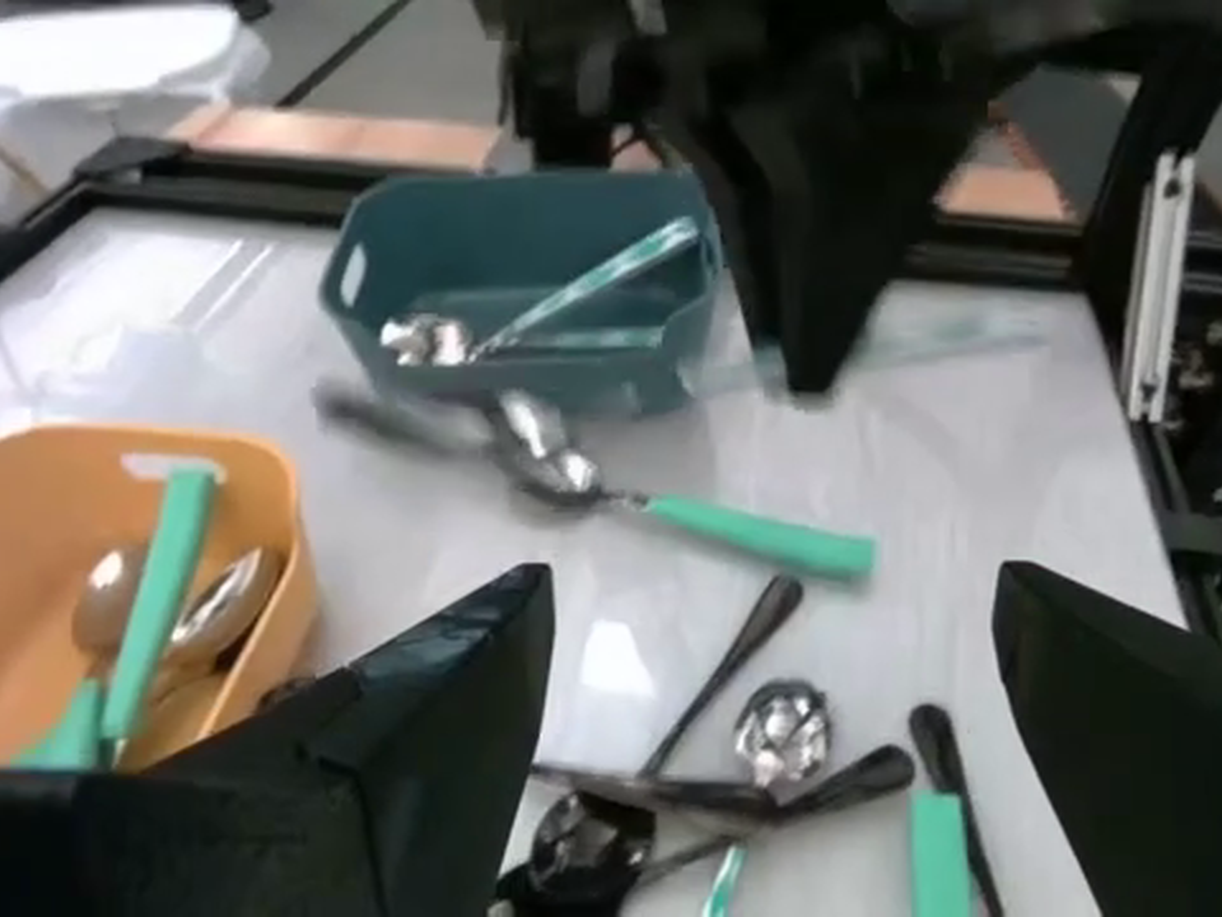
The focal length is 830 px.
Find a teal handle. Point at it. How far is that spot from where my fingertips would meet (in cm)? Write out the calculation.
Where the fingertips would meet: at (766, 610), depth ≈ 11.0 cm
Teal handle: at (831, 556), depth ≈ 38.5 cm
Forward = object depth - fingertip depth = 38.5 - 11.0 = 27.5 cm
Right of the fingertips ≈ 5.6 cm
Down from the fingertips ≈ 2.3 cm
Total distance = √(forward² + right² + down²) = √(27.5² + 5.6² + 2.3²) = 28.2 cm
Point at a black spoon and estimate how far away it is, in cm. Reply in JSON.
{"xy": [927, 717], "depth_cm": 33.6}
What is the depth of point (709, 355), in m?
0.505
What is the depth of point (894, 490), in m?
0.427
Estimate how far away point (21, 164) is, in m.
1.411
